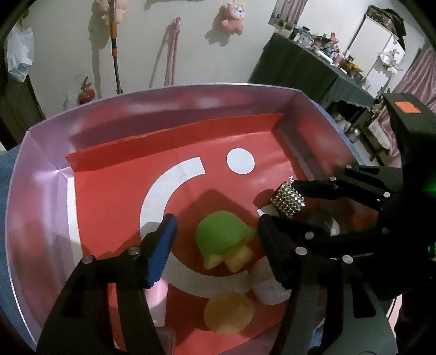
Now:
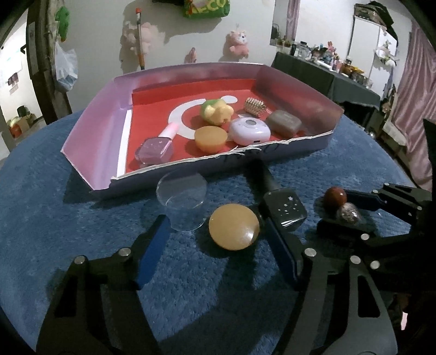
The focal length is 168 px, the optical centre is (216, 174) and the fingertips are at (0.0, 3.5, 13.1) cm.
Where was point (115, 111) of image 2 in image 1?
[48, 178]
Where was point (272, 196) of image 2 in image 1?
out of view
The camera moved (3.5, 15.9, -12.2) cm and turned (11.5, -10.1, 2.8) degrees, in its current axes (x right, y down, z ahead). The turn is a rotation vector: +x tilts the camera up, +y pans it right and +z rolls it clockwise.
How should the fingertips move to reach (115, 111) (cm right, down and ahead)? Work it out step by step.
Same point in image 1: (48, 178)
Lens distortion: too large to triangulate
Estimated depth ≈ 24.6 cm
Right of the camera ≈ -18.2 cm
Down from the camera ≈ -11.3 cm
From the fingertips = (right, down, depth) − fingertips = (-18.2, -11.3, 24.6) − (0.0, 3.5, 13.1) = (-18.2, -14.8, 11.5) cm
Between the fingers? no
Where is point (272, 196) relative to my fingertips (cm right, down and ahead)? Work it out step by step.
Same point in image 1: out of view, so can't triangulate
Estimated depth ≈ 13.3 cm
Right of the camera ≈ 4.6 cm
Down from the camera ≈ 1.8 cm
From the fingertips = (right, down, depth) − fingertips = (4.6, 1.8, 13.3) − (0.0, 3.5, 13.1) = (4.6, -1.7, 0.2) cm
Between the fingers? maybe
